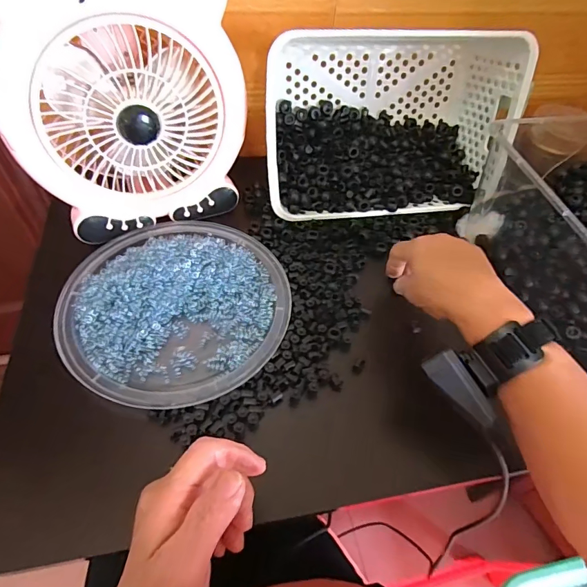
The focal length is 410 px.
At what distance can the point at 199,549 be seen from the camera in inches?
8.44

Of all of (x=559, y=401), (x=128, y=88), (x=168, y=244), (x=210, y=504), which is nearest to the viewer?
(x=210, y=504)

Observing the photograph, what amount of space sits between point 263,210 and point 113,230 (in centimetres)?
18.7

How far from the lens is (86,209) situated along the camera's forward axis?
0.481 meters

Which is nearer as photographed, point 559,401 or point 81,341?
point 559,401

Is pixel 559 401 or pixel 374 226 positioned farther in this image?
pixel 374 226

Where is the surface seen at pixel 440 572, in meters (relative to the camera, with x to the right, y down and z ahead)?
(0.321, 0.610, 0.892)

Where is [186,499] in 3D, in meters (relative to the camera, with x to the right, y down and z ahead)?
(-0.061, 0.118, 0.235)

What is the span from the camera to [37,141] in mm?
408

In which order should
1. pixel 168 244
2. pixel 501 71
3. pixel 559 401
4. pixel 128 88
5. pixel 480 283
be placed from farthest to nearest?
pixel 501 71 > pixel 168 244 > pixel 128 88 > pixel 480 283 > pixel 559 401

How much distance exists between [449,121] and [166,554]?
0.626m

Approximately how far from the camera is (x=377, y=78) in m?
0.553

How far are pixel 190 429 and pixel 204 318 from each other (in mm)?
121

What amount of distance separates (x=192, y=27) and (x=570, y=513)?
0.523 metres

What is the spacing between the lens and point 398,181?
1.842 ft

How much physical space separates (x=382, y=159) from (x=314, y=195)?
0.393 feet

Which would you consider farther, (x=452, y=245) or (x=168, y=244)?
(x=168, y=244)

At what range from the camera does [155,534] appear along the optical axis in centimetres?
22.2

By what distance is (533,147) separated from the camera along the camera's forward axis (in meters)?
0.610

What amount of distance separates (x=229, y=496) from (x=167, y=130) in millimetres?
370

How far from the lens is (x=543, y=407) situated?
0.316 m

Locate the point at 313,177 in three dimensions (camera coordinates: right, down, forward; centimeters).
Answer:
(2.7, -15.2, 53.3)

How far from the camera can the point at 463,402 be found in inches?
13.28
